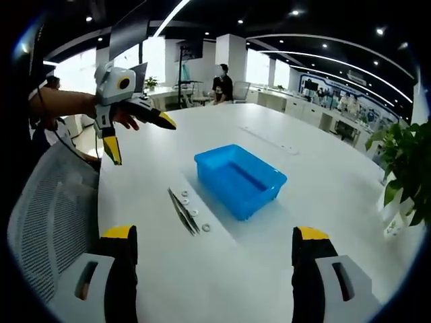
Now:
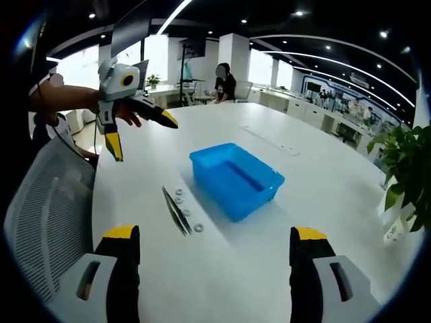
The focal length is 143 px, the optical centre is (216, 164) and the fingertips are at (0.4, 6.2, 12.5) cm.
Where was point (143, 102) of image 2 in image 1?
[140, 105]
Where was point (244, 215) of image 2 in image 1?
[249, 214]
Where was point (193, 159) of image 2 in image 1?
[198, 161]
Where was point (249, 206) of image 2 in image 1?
[253, 206]
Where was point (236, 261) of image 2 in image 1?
[243, 259]
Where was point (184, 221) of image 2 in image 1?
[192, 221]
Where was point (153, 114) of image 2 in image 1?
[150, 116]
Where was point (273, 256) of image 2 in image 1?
[278, 253]
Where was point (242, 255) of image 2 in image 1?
[248, 253]
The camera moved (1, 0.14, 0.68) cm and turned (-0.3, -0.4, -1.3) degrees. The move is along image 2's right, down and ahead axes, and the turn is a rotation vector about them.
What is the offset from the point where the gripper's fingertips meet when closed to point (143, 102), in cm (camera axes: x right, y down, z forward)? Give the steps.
In image 1: (140, 105)
Lens distortion: too large to triangulate
Depth by eye ≈ 23.0 cm
Right of the camera ≈ -14.2 cm
Down from the camera ≈ -12.0 cm
From the fingertips = (right, down, depth) − fingertips = (-14.2, -12.0, 23.0) − (0.4, 6.2, 12.5) = (-14.6, -18.2, 10.5) cm
Would the fingertips close on that exact spot? no
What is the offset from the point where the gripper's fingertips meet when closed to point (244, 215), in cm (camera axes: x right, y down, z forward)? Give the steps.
In image 1: (249, 214)
Lens distortion: small
Corrected for the turn = (249, 214) rotated by (0.3, 0.4, 1.3) degrees = (249, 214)
Disparity in x = 249 − 244 = 5 px, too small to triangulate
Depth by eye ≈ 22.2 cm
Right of the camera ≈ 4.5 cm
Down from the camera ≈ 8.4 cm
From the fingertips = (right, down, depth) − fingertips = (4.5, 8.4, 22.2) − (0.4, 6.2, 12.5) = (4.1, 2.2, 9.7) cm
Would the fingertips close on that exact spot? no
